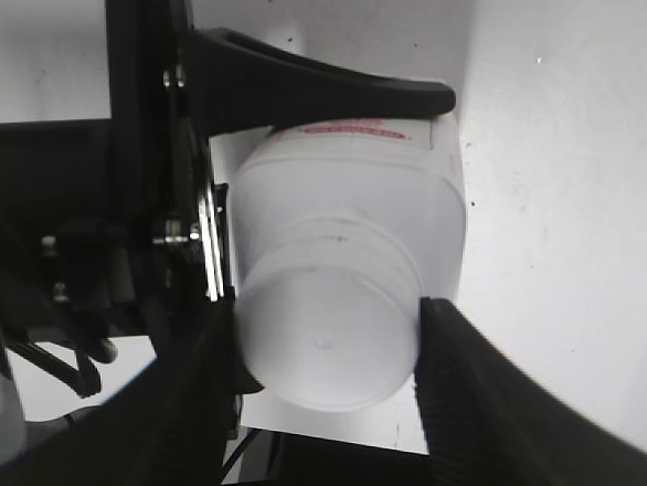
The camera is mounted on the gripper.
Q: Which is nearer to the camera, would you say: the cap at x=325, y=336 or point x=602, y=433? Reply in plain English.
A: Point x=602, y=433.
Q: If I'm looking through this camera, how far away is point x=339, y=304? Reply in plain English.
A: It's 4.0 inches away.
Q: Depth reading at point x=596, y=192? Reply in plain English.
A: It's 8.0 inches away.
